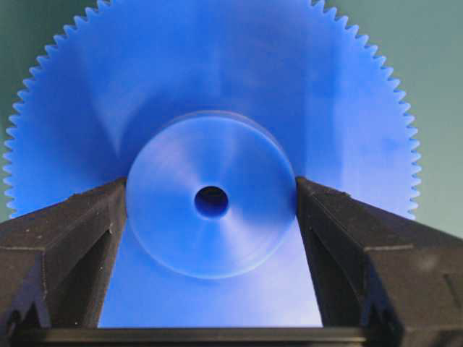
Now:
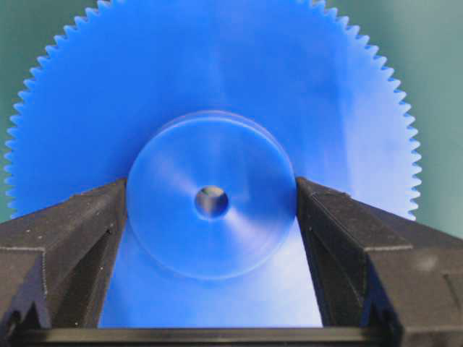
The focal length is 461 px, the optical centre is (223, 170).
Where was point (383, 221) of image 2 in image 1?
on the gripper
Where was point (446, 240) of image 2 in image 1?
on the gripper
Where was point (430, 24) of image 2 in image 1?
out of view
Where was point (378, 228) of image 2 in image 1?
on the gripper
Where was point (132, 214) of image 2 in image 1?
moved
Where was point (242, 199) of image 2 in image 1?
moved
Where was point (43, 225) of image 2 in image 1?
on the gripper
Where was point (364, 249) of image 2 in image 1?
on the gripper
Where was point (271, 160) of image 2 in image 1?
moved
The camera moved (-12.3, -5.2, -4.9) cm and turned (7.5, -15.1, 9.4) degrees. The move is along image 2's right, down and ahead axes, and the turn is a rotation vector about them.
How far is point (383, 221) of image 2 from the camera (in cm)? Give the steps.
In image 1: it moves with the camera, so can't triangulate
Depth: about 11.2 cm
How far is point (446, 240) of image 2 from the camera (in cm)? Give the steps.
In image 1: it moves with the camera, so can't triangulate
Depth: about 9.9 cm
